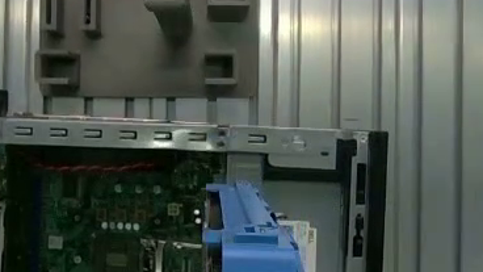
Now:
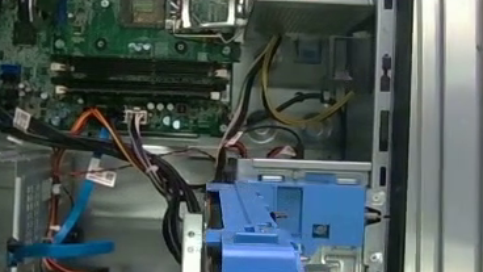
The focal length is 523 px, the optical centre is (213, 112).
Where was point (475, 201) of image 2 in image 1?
out of view
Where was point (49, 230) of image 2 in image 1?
out of view
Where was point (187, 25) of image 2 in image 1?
out of view
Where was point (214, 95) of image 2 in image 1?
out of view
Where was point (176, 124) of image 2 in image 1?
out of view
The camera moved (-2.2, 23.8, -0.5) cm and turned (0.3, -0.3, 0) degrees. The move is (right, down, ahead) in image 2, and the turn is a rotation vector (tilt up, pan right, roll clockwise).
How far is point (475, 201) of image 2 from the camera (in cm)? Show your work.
Same point in image 1: out of view, so can't triangulate
Depth by eye ≈ 50.4 cm
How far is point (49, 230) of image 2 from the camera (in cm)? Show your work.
Same point in image 1: out of view, so can't triangulate
Depth by eye ≈ 42.1 cm
